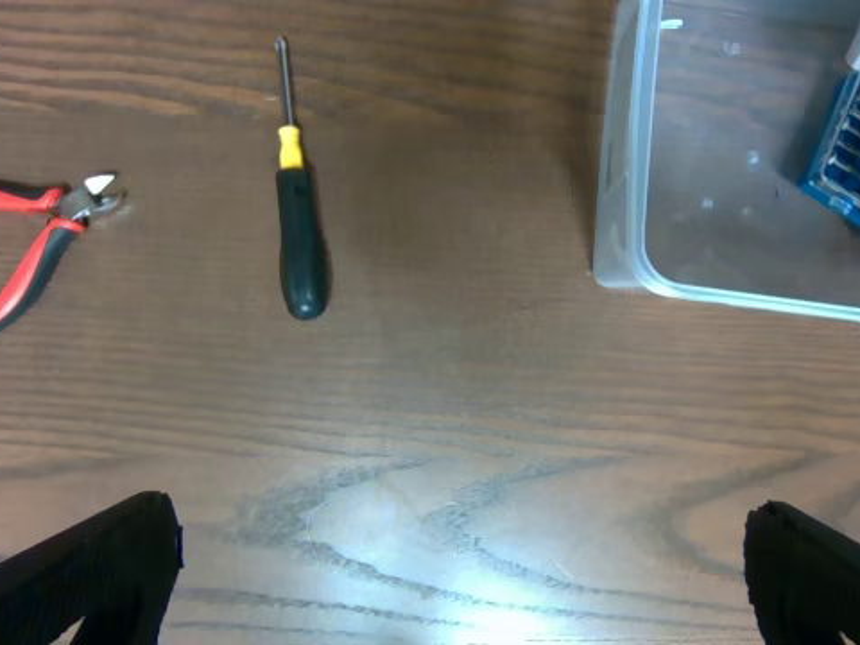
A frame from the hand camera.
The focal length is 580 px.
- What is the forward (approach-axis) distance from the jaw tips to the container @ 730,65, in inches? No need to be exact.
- 11in.
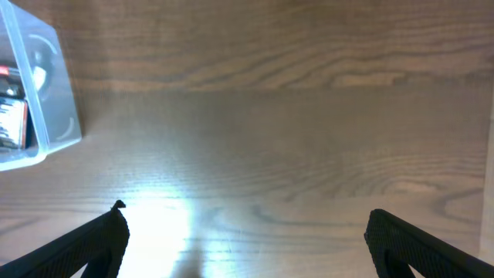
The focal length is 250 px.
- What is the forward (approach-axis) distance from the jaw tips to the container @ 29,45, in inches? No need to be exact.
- 9in.
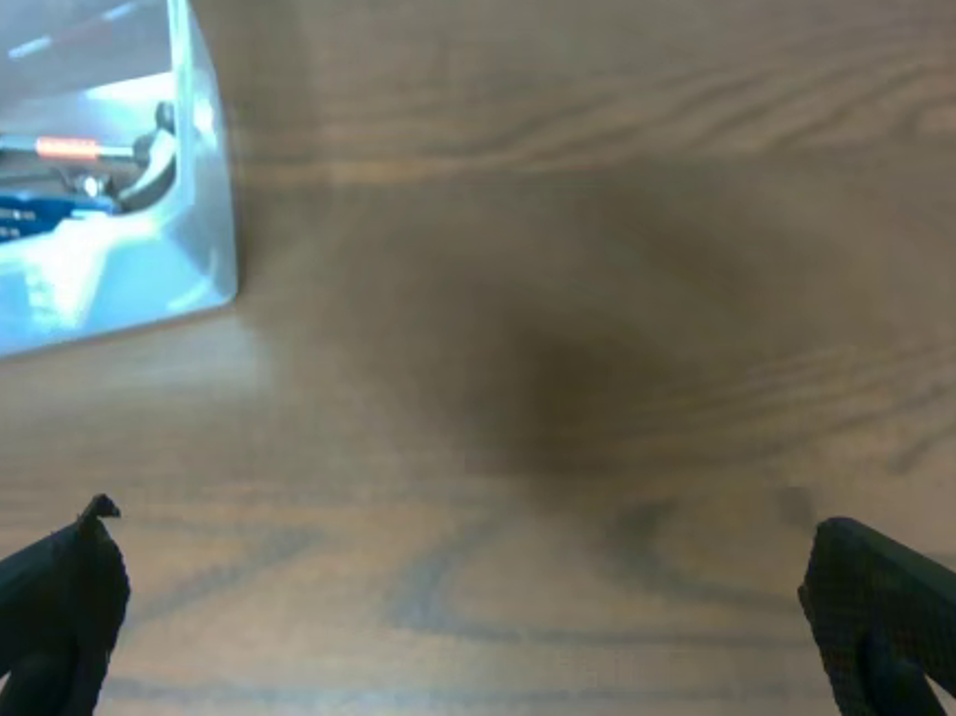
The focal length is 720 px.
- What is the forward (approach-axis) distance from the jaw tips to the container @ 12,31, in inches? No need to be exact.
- 13in.
